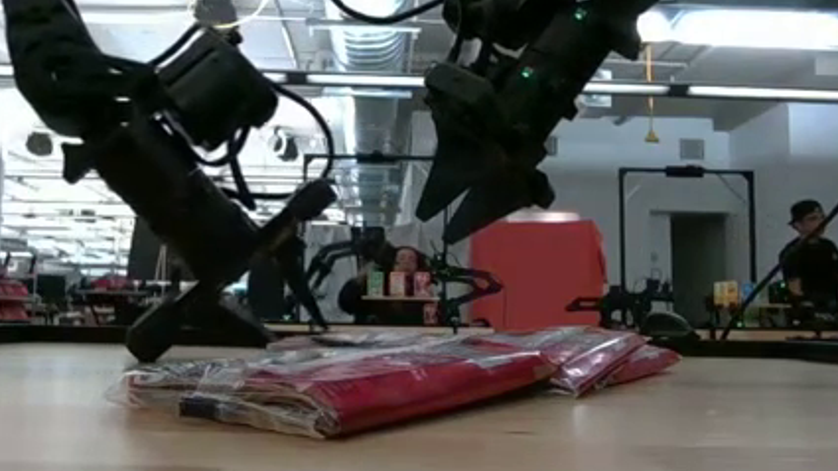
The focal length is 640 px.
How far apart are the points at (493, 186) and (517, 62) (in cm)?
10.2
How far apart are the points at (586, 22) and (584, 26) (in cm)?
0.3
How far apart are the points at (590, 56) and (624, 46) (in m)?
0.033
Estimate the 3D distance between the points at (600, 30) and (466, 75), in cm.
12.9
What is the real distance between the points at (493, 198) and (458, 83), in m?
0.130
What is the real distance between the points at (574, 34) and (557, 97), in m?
0.048
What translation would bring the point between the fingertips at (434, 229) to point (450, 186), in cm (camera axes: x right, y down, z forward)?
0.9, -3.0, -4.2
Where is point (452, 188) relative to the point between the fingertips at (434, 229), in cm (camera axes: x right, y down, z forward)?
1.0, -2.9, -4.3
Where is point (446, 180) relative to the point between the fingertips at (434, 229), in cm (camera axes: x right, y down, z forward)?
0.6, -3.5, -4.0
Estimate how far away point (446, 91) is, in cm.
43.5
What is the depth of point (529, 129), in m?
0.478
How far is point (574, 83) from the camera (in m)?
0.491
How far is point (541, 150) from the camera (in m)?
0.508
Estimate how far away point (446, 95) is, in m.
0.434
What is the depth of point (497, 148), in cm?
51.0
